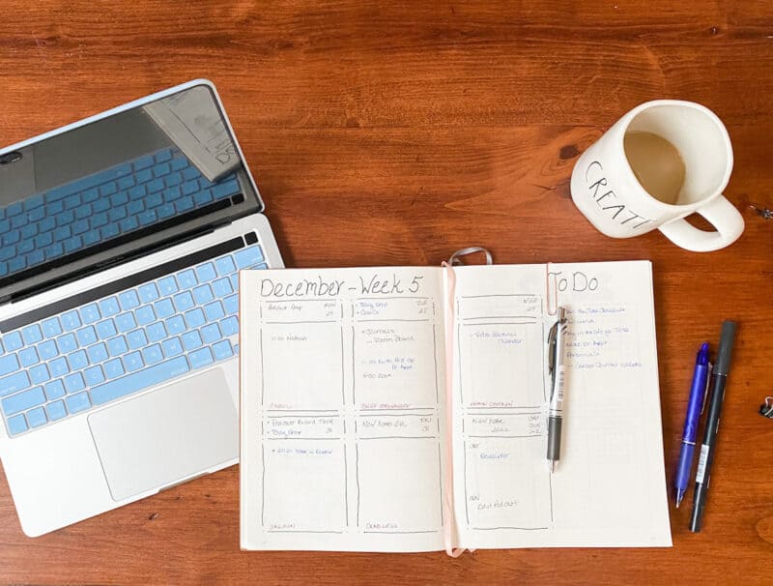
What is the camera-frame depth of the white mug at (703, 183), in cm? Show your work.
Opposite edges: (570, 175), (730, 175)
True span across the view: about 14.0 cm
Span in pixels = 730 - 570 = 160 px
Focal length: about 640 px
Depth = focal length * true span / span in pixels = 640 * 14.0 / 160 = 56.0 cm
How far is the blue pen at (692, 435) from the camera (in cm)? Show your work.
Opposite edges: (707, 343), (676, 507)
True span across the view: about 15.9 cm
Span in pixels = sqrt((707 - 676)^2 + (507 - 343)^2) = 167 px
Depth = focal length * true span / span in pixels = 640 * 15.9 / 167 = 60.9 cm
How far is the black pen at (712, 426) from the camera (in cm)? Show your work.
Opposite edges: (729, 320), (691, 531)
True span across the view: about 20.4 cm
Span in pixels = sqrt((729 - 691)^2 + (531 - 320)^2) = 214 px
Depth = focal length * true span / span in pixels = 640 * 20.4 / 214 = 61.0 cm
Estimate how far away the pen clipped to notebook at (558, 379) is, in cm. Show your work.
Opposite edges: (559, 308), (551, 470)
True span across the view: about 15.1 cm
Span in pixels = sqrt((559 - 551)^2 + (470 - 308)^2) = 162 px
Depth = focal length * true span / span in pixels = 640 * 15.1 / 162 = 59.7 cm
